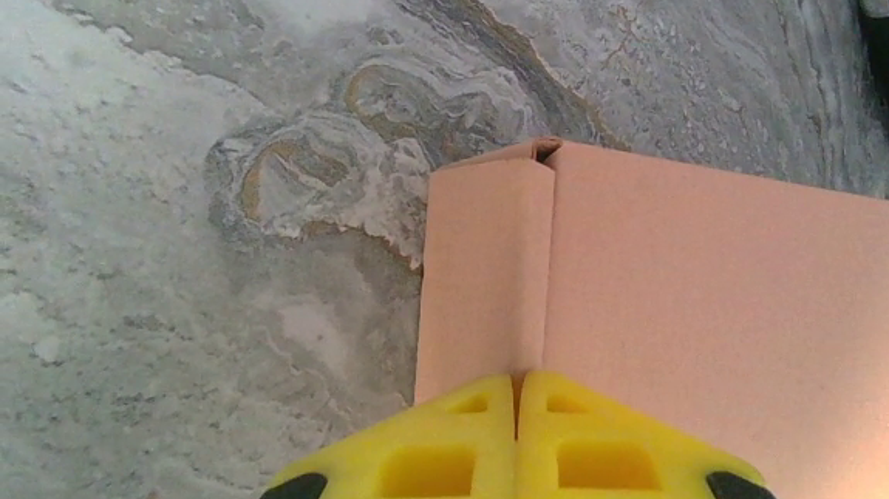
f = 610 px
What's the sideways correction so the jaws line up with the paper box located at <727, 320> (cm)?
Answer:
Roughly 4.4 cm right for the paper box located at <727, 320>.
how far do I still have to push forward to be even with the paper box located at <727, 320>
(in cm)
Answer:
Around 3.1 cm to go.
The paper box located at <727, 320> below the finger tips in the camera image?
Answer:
No.
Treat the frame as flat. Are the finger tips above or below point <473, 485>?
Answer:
In the frame, the finger tips are above point <473, 485>.
